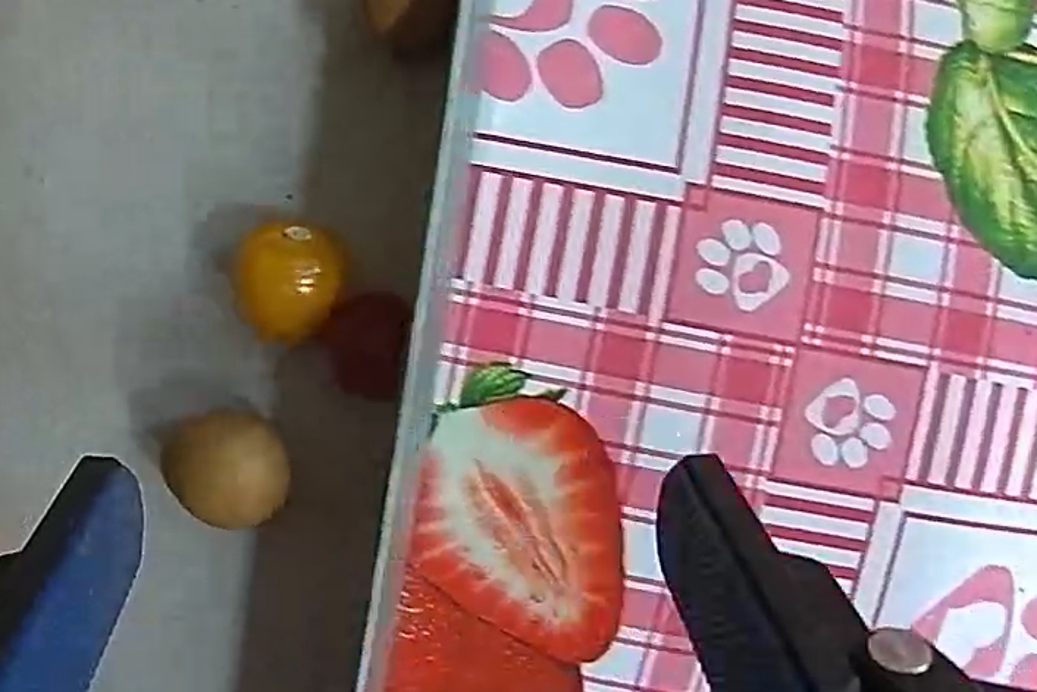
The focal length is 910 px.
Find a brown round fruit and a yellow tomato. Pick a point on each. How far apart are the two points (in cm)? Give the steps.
Brown round fruit: at (226, 460), depth ≈ 17.3 cm
Yellow tomato: at (291, 268), depth ≈ 17.5 cm
Gap in the image plane ≈ 4.0 cm
Depth gap = 17.5 − 17.3 = 0.2 cm
Straight-line distance = √(gap in the image plane² + depth gap²) = √(4.0² + 0.2²) = 4.0 cm
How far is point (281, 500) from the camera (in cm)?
18.0
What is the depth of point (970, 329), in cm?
16.3
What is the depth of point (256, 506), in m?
0.17
